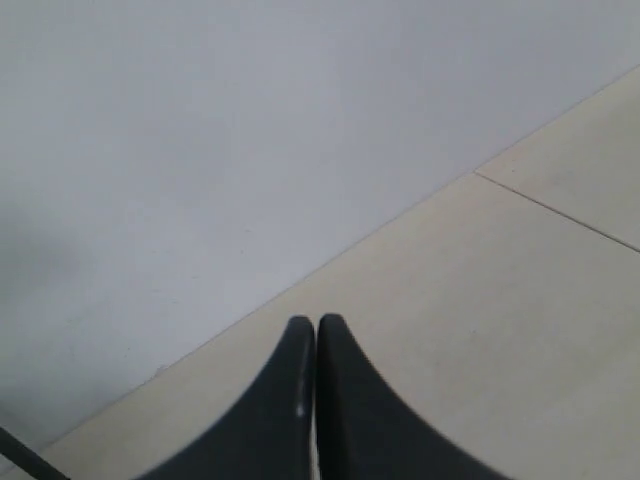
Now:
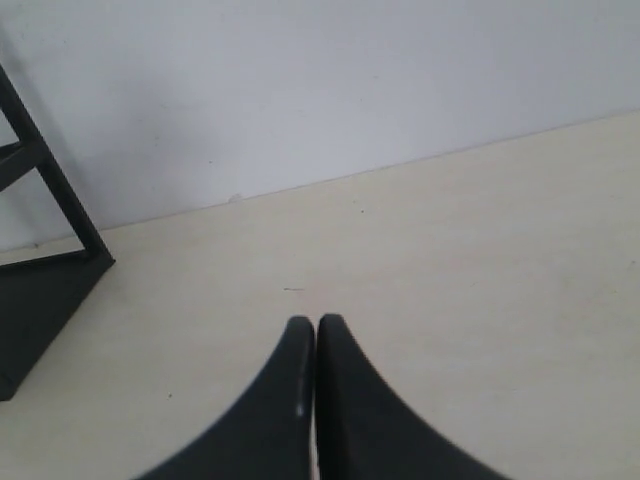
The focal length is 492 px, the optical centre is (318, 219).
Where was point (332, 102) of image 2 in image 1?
[218, 264]
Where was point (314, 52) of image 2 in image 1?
[189, 233]
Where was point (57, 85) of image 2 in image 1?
out of view
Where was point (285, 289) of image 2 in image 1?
hidden
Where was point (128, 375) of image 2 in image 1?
out of view
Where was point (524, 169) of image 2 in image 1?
[384, 268]
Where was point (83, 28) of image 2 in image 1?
out of view
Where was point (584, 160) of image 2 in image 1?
[421, 247]
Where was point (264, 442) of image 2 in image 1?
on the gripper
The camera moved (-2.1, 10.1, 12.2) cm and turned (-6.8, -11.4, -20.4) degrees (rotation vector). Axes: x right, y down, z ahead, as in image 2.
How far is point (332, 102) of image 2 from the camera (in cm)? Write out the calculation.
Match in image 1: (218, 264)
Lens distortion: small
With the camera's turn undone = (218, 264) rotated by (6.8, 11.4, 20.4) degrees = (316, 186)
Parallax in y = 186 - 102 = 84 px
Pixels from centre = 186 - 219 = -33 px
Depth = (focal length * move down - pixels from centre * move ahead) / parallax = (492 * 10.1 - (-33) * 12.2) / 84 = (4969.2 - (-402.6)) / 84 = 5371.8 / 84 = 64.0 cm
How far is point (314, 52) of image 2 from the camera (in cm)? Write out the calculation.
Match in image 1: (189, 233)
Lens distortion: small
With the camera's turn undone = (189, 233) rotated by (6.8, 11.4, 20.4) degrees = (301, 148)
Parallax in y = 148 - 52 = 96 px
Pixels from centre = 148 - 219 = -71 px
Depth = (focal length * move down - pixels from centre * move ahead) / parallax = (492 * 10.1 - (-71) * 12.2) / 96 = (4969.2 - (-866.2)) / 96 = 5835.4 / 96 = 60.8 cm
